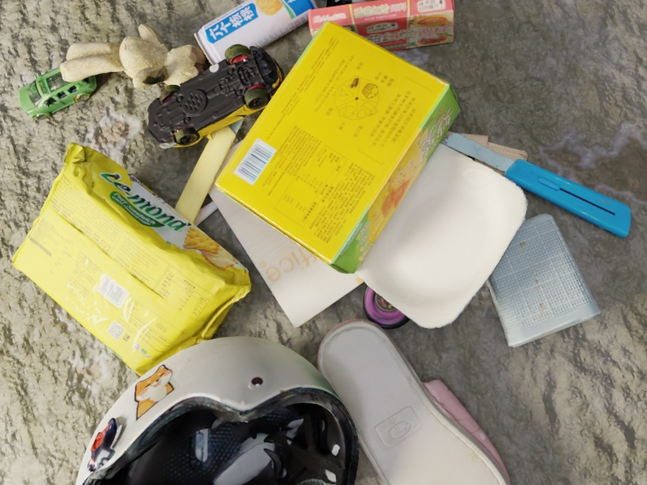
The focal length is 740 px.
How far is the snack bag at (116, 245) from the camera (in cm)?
77.8
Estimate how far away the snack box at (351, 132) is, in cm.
75.0
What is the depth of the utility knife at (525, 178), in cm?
78.5
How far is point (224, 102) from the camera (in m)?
0.769
